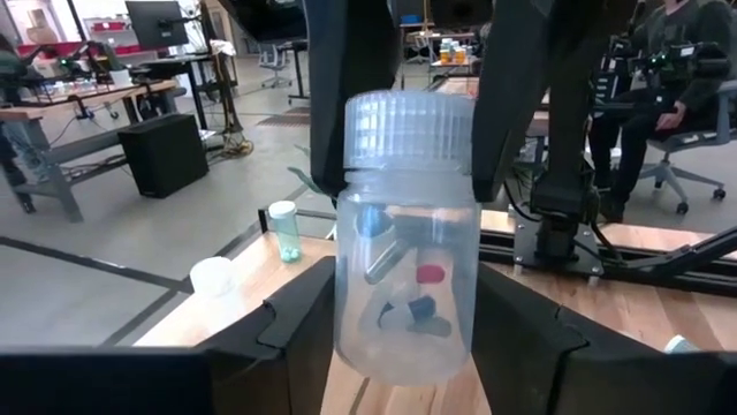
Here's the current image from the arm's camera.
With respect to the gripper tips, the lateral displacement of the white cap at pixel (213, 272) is 14 cm to the left.
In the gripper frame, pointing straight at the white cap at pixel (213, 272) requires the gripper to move down.
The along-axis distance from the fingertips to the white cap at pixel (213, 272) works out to 16 cm.
